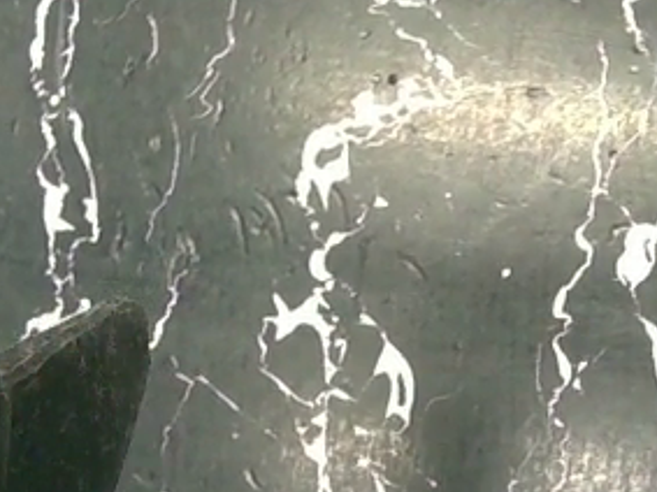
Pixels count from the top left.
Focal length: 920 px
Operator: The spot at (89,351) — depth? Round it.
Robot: 13 cm
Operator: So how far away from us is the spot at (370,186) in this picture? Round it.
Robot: 30 cm
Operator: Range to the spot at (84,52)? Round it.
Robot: 32 cm
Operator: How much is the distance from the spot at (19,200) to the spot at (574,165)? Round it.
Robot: 18 cm
